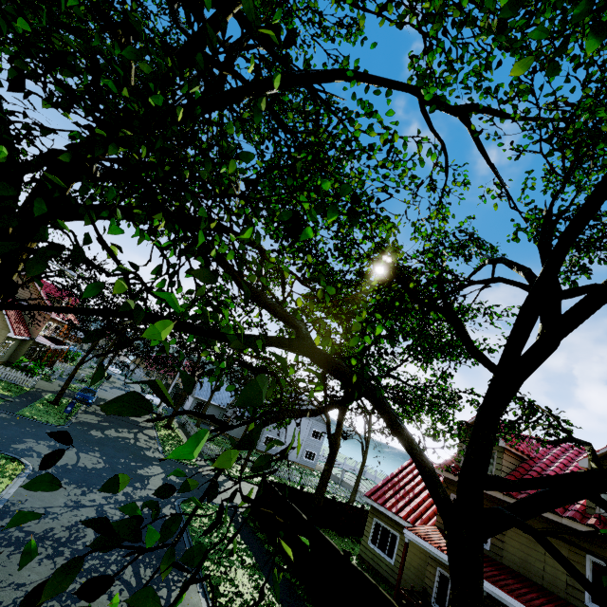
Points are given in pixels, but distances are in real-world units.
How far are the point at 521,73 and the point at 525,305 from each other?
4.91 m

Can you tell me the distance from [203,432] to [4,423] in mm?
24093

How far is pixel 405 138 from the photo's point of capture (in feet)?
28.1

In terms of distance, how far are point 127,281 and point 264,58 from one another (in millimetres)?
11709

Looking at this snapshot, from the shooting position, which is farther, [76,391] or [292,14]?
[76,391]

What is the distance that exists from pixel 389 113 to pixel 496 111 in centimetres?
378

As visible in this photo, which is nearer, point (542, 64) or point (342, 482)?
point (542, 64)

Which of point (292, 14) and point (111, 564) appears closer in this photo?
point (111, 564)

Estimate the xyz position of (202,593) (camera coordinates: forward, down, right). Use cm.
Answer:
(1015, 969, -338)

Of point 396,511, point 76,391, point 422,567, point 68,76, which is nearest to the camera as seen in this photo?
point 68,76

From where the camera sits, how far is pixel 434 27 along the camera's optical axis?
4996 mm

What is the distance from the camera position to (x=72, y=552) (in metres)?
9.55

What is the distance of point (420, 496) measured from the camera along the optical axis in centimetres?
1722

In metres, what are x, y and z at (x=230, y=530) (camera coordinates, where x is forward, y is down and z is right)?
(15.10, 11.30, -3.61)

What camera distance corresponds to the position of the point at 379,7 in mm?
7695

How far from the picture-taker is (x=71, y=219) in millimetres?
6914

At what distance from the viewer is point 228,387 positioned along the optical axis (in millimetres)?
4965

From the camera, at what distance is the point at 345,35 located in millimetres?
15000

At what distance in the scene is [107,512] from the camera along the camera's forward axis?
495 inches

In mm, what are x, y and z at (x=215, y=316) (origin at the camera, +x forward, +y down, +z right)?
(3799, 160, -1098)

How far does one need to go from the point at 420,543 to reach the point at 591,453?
9.58 m

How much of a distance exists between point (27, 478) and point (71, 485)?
1691 mm

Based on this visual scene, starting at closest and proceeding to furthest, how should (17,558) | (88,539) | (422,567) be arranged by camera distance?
(17,558)
(88,539)
(422,567)
